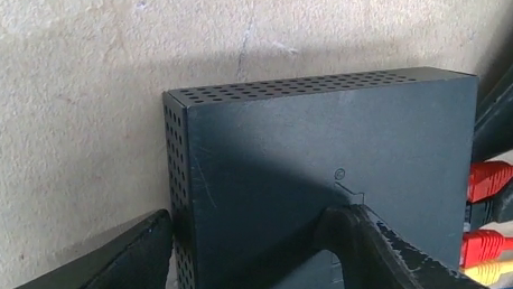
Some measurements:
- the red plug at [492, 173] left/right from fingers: right: 9 centimeters
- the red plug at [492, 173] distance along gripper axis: 3 centimeters
